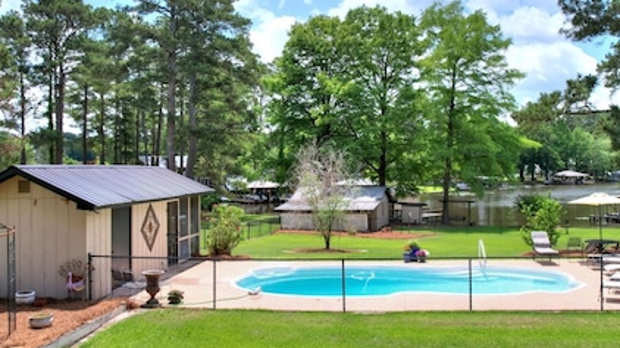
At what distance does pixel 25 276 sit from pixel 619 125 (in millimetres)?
22791

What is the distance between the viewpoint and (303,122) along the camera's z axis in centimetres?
4005

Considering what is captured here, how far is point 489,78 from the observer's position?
1436 inches

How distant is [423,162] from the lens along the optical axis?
127 feet

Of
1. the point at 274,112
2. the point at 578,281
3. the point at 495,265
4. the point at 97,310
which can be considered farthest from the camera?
the point at 274,112

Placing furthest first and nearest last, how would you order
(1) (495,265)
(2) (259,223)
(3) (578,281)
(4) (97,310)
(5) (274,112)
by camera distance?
(5) (274,112) → (2) (259,223) → (1) (495,265) → (3) (578,281) → (4) (97,310)

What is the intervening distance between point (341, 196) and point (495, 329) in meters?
13.9

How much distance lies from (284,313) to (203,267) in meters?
6.90

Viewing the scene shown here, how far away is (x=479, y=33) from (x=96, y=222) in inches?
1152

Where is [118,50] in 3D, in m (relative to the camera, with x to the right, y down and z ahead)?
(-11.32, -7.33, 33.54)

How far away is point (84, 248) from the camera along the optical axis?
12.8 meters

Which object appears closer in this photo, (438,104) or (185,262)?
(185,262)

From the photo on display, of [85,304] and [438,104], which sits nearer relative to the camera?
[85,304]

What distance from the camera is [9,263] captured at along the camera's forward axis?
11913 millimetres

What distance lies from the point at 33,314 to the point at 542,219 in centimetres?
1732

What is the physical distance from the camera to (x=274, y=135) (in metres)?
40.7

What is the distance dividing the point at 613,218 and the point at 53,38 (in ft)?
137

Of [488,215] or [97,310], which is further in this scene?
[488,215]

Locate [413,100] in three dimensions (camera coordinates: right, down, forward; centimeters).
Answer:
(705, -499, 3753)

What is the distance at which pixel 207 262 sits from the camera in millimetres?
19328

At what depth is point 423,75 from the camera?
37.0m

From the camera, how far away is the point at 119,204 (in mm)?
13343

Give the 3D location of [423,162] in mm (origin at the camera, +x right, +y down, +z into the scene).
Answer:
(7995, -833, 38808)
